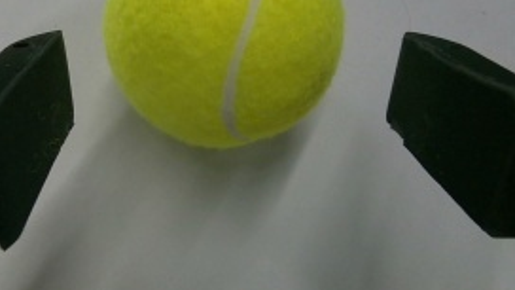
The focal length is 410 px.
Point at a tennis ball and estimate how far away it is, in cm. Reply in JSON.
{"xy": [226, 12], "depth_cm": 8.9}
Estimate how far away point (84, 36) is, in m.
0.15
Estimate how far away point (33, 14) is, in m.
0.15
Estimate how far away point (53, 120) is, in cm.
9.4
